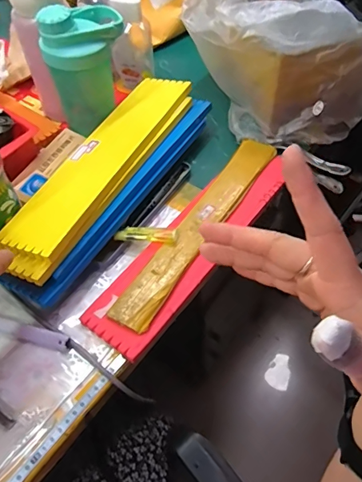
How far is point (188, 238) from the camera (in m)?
0.53
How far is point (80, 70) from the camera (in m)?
0.55
